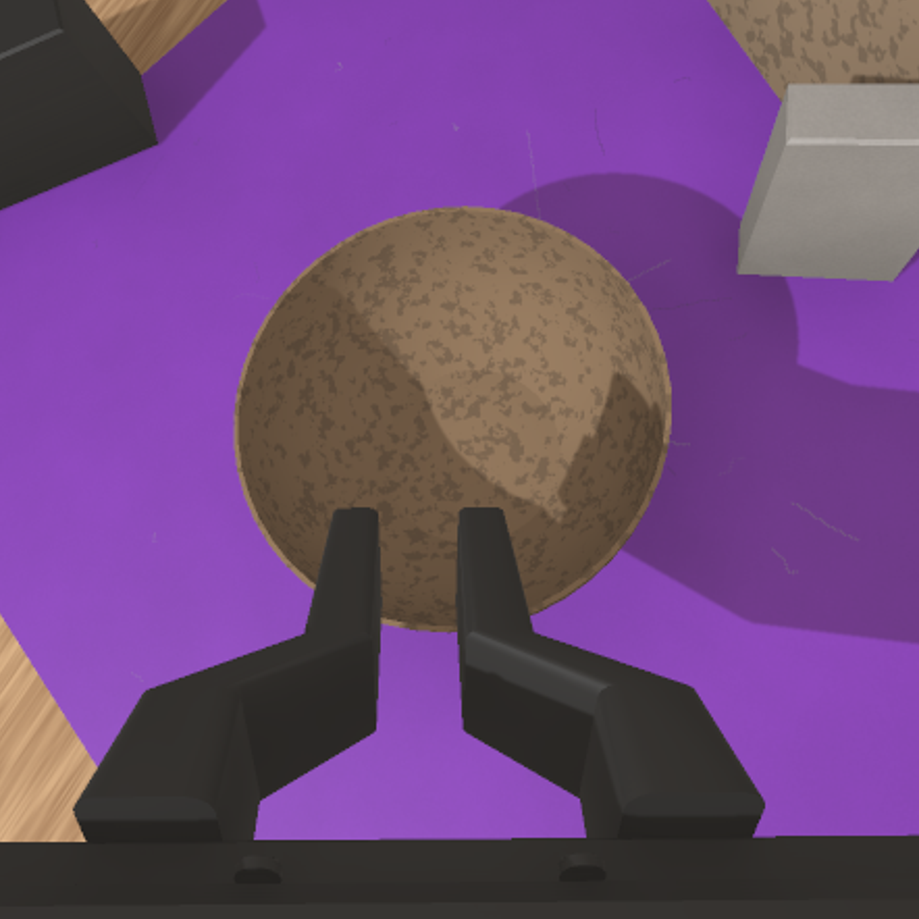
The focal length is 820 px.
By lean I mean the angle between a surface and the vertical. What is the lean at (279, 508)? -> 10°.
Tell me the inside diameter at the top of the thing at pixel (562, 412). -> 9.0 centimeters.
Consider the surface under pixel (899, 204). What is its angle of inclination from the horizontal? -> 90°.
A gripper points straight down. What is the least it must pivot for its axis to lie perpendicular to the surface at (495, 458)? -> 0°.
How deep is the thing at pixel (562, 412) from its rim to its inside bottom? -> 4.3 centimeters.
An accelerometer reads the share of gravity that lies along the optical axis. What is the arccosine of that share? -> 16°.
